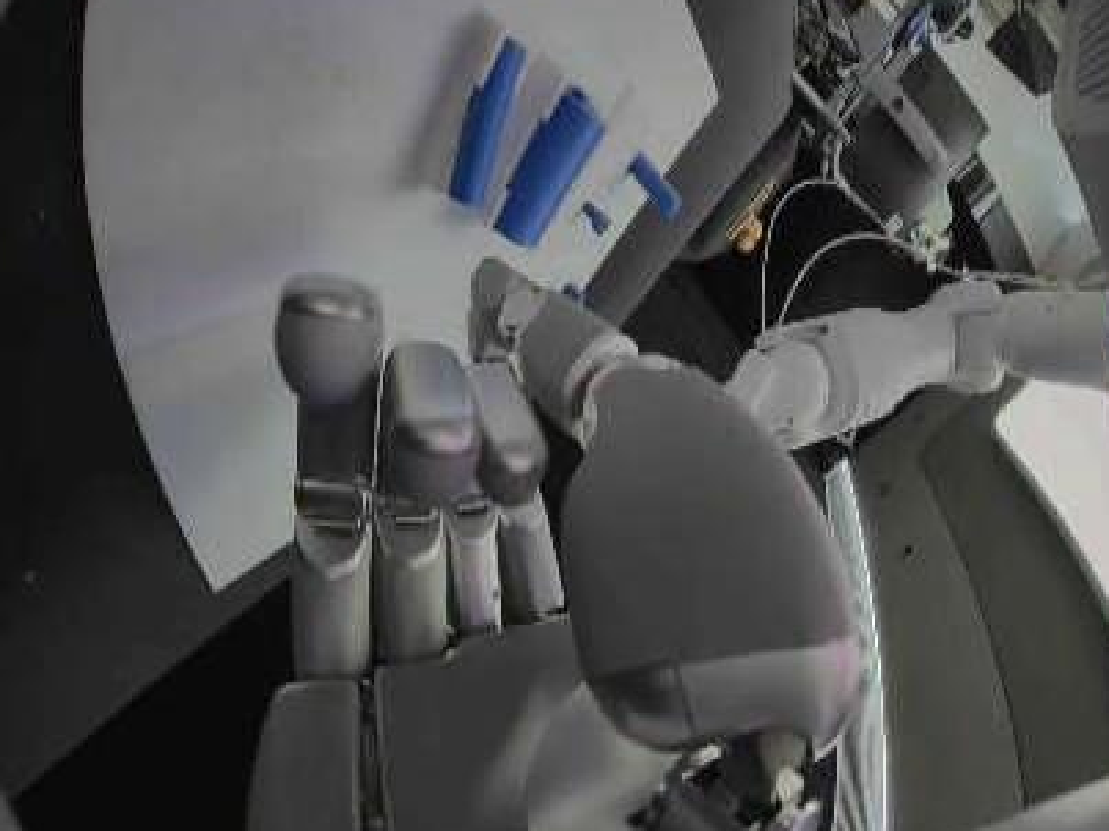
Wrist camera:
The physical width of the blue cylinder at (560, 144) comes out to 0.023 metres.
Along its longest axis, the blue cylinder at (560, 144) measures 0.061 metres.
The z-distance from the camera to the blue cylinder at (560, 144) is 0.140 metres.
